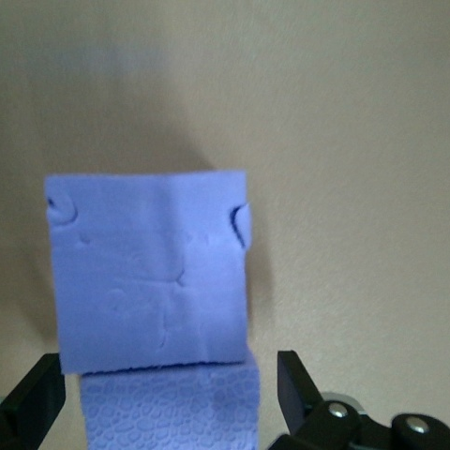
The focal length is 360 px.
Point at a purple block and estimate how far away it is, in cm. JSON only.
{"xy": [200, 405], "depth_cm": 11.7}
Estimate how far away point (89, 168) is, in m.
0.165
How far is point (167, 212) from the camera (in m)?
0.112
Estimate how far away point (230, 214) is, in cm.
11.3
